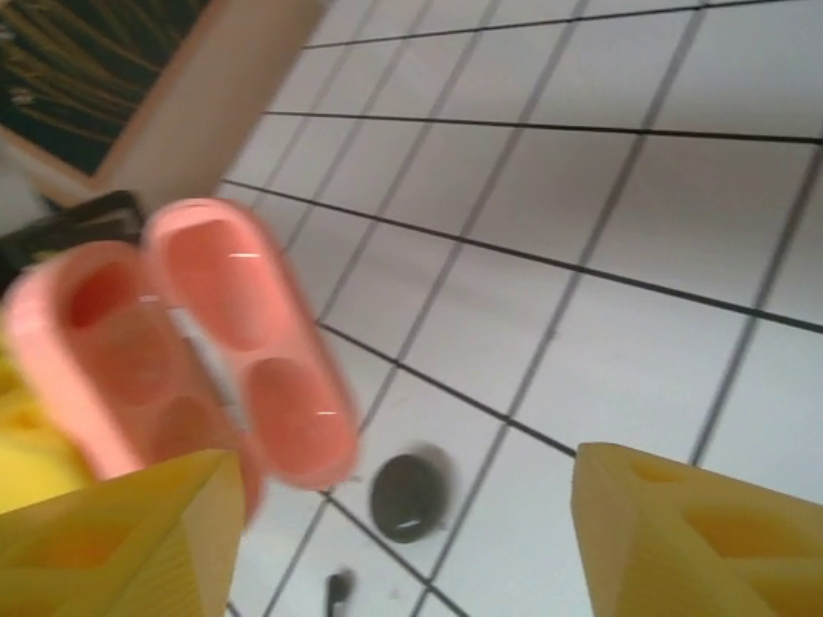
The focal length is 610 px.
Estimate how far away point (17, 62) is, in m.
0.647
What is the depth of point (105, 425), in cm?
10.2
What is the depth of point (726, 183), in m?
0.334
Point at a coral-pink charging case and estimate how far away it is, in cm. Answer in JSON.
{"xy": [217, 266], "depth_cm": 10.9}
